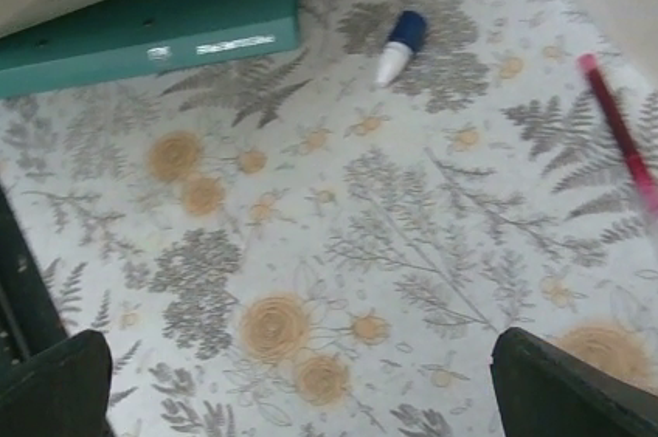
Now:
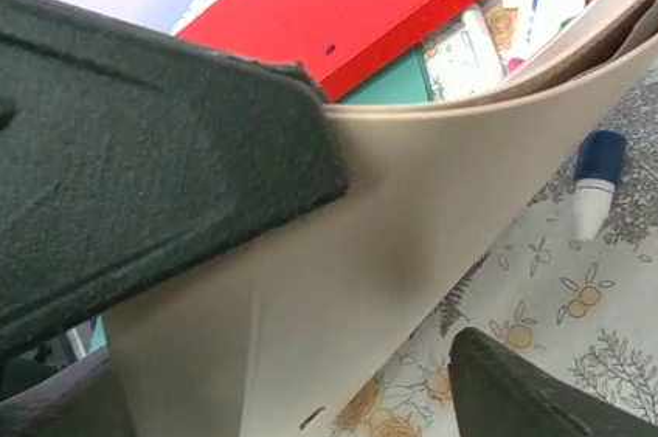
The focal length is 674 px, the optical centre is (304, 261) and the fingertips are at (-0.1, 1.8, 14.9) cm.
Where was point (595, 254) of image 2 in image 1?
[383, 97]
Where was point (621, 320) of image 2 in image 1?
[387, 142]
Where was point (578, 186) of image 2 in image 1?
[385, 47]
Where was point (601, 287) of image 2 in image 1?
[381, 119]
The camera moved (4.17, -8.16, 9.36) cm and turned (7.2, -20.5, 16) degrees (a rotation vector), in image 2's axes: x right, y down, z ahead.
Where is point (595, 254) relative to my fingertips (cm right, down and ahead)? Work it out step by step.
Match in image 1: (383, 97)
Lens distortion: small
With the camera's turn undone = (383, 97) rotated by (-7.2, 20.5, -16) degrees = (598, 121)
Shift in y = 121 - 254 = -133 px
Pixels from centre = 121 - 261 = -140 px
Depth = (focal length * move down - pixels from centre * move ahead) / shift = (674 * (-8.16) - (-140) * 9.36) / (-133) = (-5499.84 - (-1310.4)) / (-133) = -4189.44 / (-133) = 31.5 cm
Right of the camera = (x - centre x) * depth / focal length = (595 - 304) * 31.5 / 674 = 13.6 cm
Down from the camera = (y - centre y) * depth / focal length = (254 - 261) * 31.5 / 674 = -0.3 cm
Offset = (right, down, depth) - fingertips = (13.6, -0.3, 31.5) - (-0.1, 1.8, 14.9) = (13.7, -2.1, 16.6) cm
Between the fingers? no
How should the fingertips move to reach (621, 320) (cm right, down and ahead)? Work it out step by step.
Match in image 1: (387, 142)
Lens distortion: small
With the camera's turn undone = (387, 142) rotated by (-7.2, 20.5, -16) degrees = (619, 164)
Shift in y = 164 - 320 = -156 px
Pixels from centre = 164 - 261 = -97 px
Depth = (focal length * move down - pixels from centre * move ahead) / shift = (674 * (-8.16) - (-97) * 9.36) / (-156) = (-5499.84 - (-907.92)) / (-156) = -4591.92 / (-156) = 29.4 cm
Right of the camera = (x - centre x) * depth / focal length = (621 - 304) * 29.4 / 674 = 13.8 cm
Down from the camera = (y - centre y) * depth / focal length = (320 - 261) * 29.4 / 674 = 2.6 cm
Offset = (right, down, depth) - fingertips = (13.8, 2.6, 29.4) - (-0.1, 1.8, 14.9) = (13.9, 0.8, 14.5) cm
Between the fingers? no
